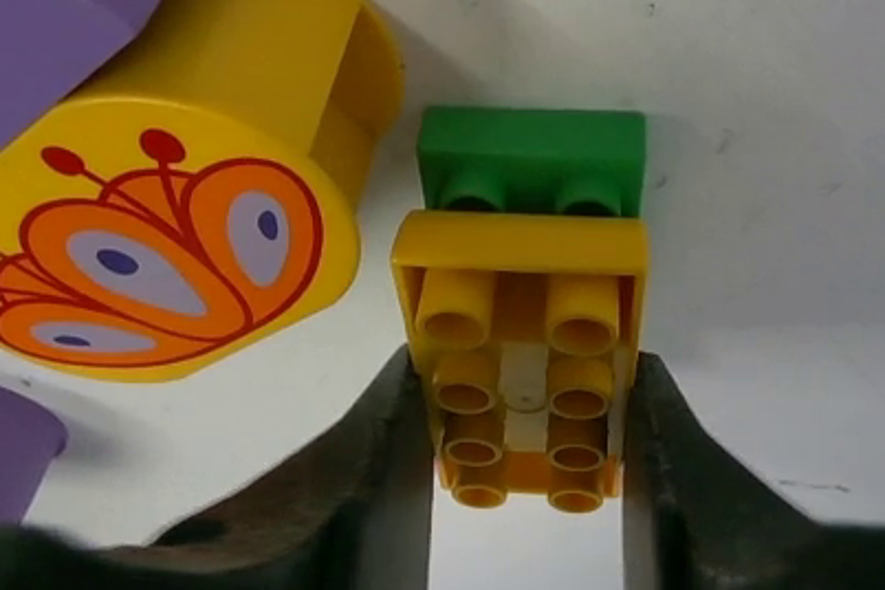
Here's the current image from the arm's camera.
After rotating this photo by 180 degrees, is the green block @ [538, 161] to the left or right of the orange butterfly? left
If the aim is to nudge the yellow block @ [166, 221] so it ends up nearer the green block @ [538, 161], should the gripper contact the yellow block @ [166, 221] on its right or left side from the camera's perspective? left
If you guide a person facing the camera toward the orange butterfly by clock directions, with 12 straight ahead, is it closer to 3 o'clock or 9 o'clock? 3 o'clock
